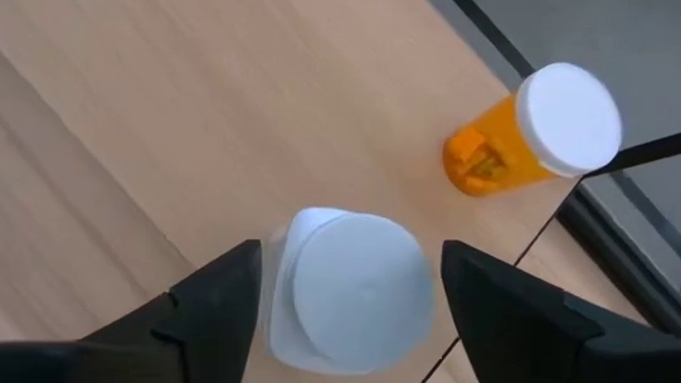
I'd like the distance from the camera to the point at x=627, y=3. [inches] Number only.
Answer: 65.7
Order the point at x=11, y=248 and the point at x=393, y=8 by distance to the camera: which is closest?
Answer: point at x=11, y=248
The point at x=655, y=290 and the point at x=251, y=87: which one is nearer to the camera?
Answer: point at x=251, y=87
How far back from the lens is the point at x=405, y=216? [inches] Number only.
Answer: 8.2
Can you tell how far the point at x=336, y=91 is from the camera? [inches] Number only.
Answer: 8.4
